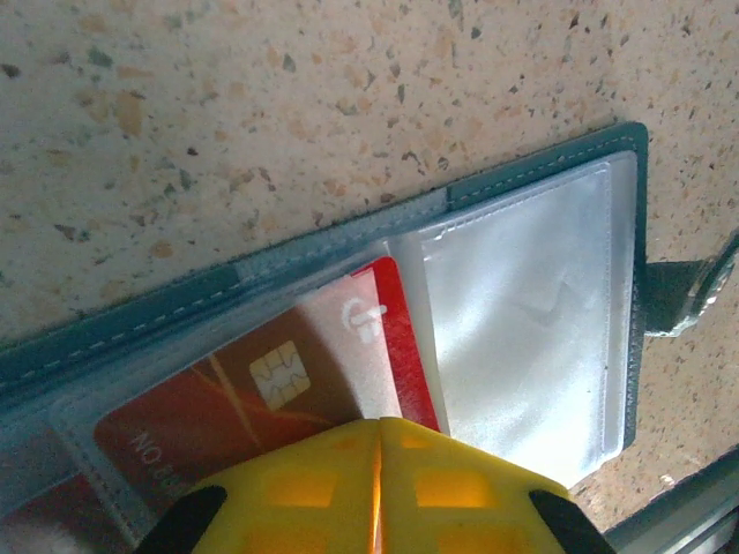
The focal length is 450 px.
To grasp the red card located at (266, 391), the jaws have to slide left.
From where the picture was taken, the red card located at (266, 391) is about 7.8 centimeters away.
To face the red card located at (266, 391) head-on, the arm should shift in its camera frame up.
